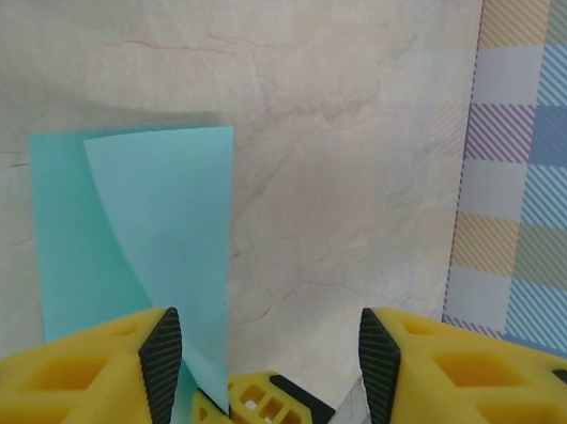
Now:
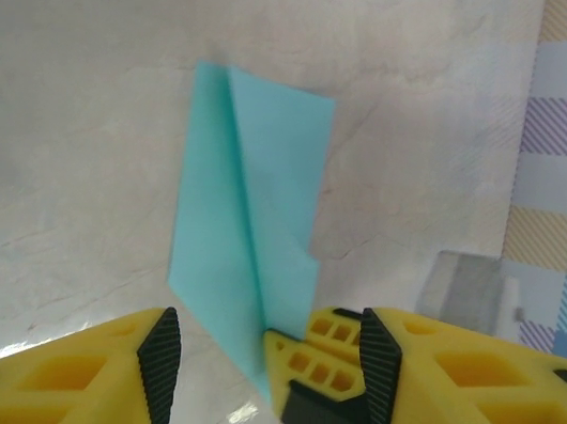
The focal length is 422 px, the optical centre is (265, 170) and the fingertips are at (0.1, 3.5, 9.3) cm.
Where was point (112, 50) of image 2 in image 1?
out of view
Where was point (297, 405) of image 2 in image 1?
out of view
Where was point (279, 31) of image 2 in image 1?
[154, 97]
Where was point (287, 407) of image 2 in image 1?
out of view
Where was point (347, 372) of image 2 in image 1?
out of view
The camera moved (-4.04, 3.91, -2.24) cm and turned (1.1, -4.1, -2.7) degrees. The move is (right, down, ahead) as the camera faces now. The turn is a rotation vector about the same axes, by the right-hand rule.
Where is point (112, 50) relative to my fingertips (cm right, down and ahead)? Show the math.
In image 1: out of view, so can't triangulate
Depth ≈ 14.8 cm
Right of the camera = (x − centre x) × depth ÷ focal length = (112 − 265) × 14.8 ÷ 422 = -5.4 cm
Down from the camera = (y − centre y) × depth ÷ focal length = (50 − 170) × 14.8 ÷ 422 = -4.2 cm
From the fingertips = (right, down, depth) − fingertips = (-5.4, -4.2, 14.8) − (0.1, 3.5, 9.3) = (-5.5, -7.7, 5.5) cm
Between the fingers? no
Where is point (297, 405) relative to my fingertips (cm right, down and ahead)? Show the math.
In image 1: out of view, so can't triangulate
Depth ≈ 19.4 cm
Right of the camera ≈ 1.5 cm
Down from the camera ≈ 11.0 cm
From the fingertips = (right, down, depth) − fingertips = (1.5, 11.0, 19.4) − (0.1, 3.5, 9.3) = (1.4, 7.5, 10.1) cm
Between the fingers? no
